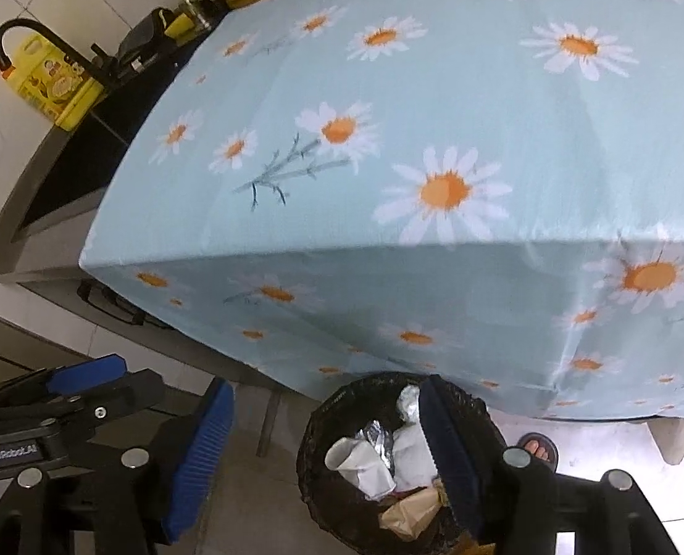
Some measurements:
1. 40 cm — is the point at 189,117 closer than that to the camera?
Yep
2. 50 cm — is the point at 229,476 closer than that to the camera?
Nope
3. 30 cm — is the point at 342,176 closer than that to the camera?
Yep
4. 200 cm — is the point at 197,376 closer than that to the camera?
Yep
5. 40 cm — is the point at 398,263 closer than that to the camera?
Yep
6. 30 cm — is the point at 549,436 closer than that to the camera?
Nope
